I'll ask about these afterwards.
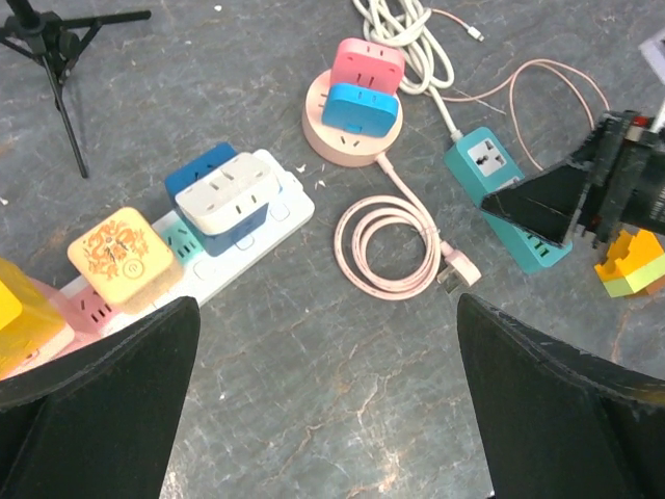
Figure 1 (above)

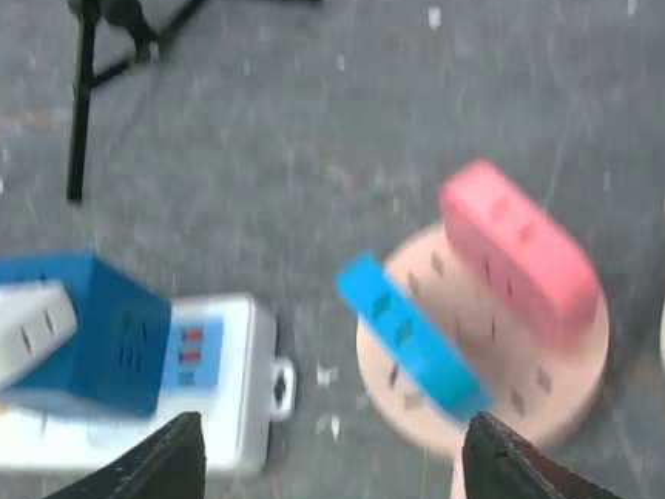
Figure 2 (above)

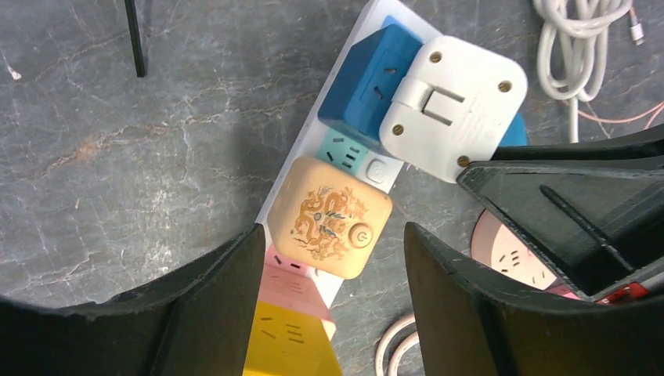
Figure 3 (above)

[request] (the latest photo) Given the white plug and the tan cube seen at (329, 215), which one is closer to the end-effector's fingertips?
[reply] tan cube
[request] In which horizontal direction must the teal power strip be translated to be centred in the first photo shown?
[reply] left
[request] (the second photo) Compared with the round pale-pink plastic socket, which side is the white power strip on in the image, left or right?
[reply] left
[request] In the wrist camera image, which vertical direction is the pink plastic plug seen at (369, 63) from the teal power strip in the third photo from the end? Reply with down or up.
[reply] up
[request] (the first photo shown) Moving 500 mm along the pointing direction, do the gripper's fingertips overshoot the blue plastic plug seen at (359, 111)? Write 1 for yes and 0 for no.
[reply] 1
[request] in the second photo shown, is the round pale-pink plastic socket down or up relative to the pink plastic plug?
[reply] down
